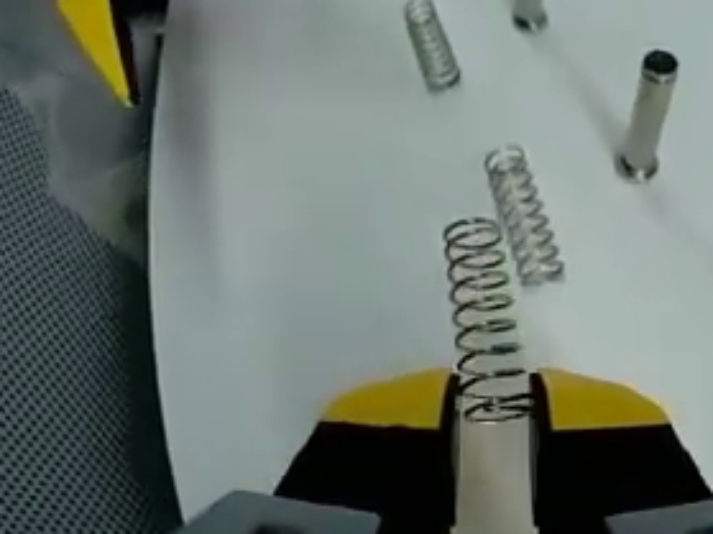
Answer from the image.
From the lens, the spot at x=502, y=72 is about 22cm away.
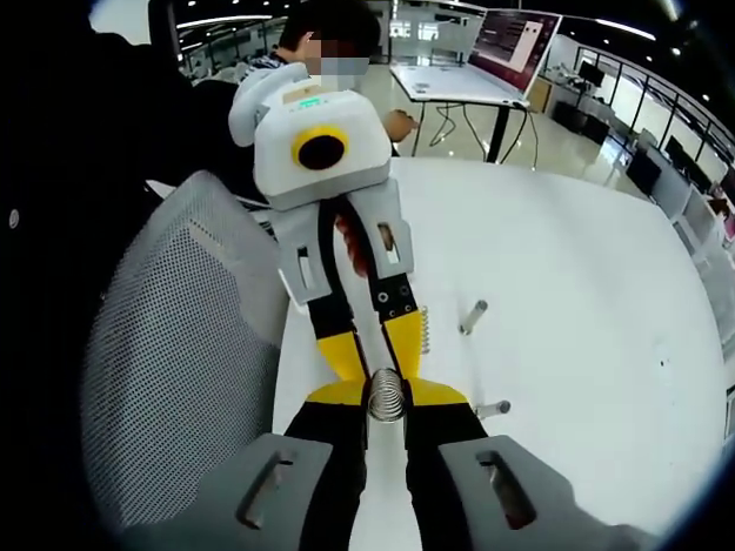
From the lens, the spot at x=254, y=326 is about 26cm away.
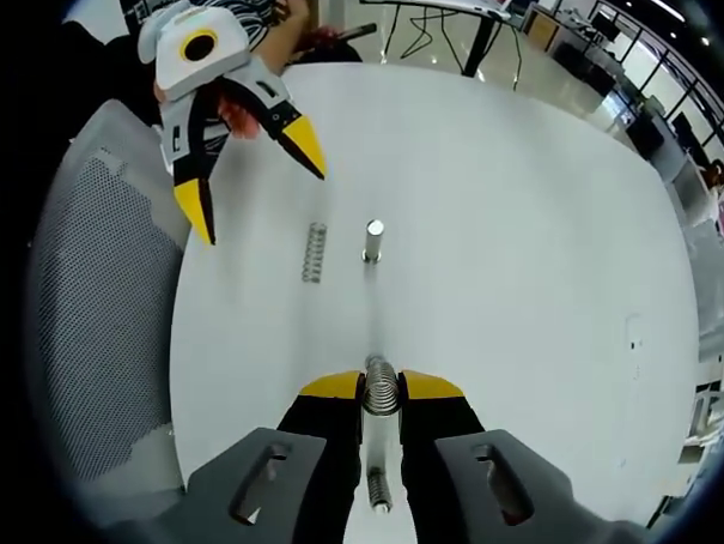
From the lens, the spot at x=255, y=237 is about 23cm away.
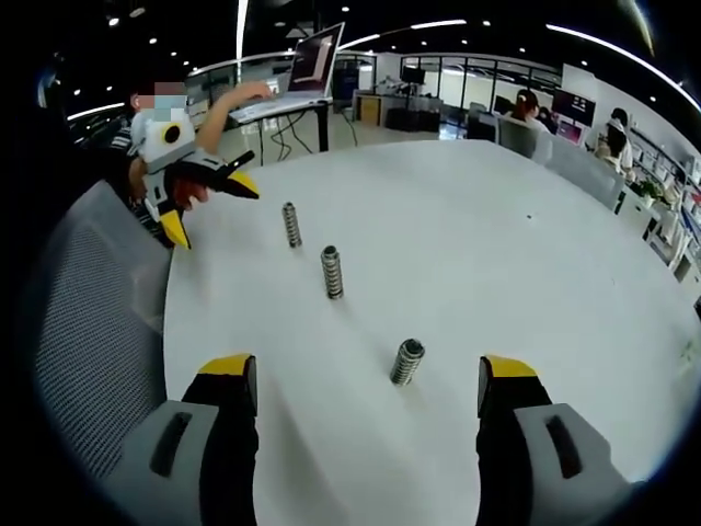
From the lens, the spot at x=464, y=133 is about 374cm away.
